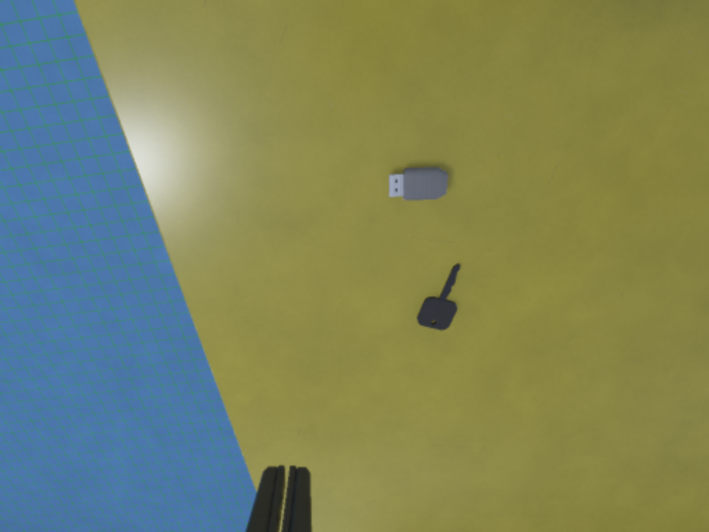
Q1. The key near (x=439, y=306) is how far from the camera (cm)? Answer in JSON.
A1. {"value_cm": 35.5}

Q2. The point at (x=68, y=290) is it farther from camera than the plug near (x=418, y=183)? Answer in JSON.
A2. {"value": true}

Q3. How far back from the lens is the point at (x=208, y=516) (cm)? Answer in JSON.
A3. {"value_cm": 167.0}

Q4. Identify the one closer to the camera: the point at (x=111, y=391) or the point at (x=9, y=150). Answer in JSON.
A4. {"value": "point at (x=9, y=150)"}

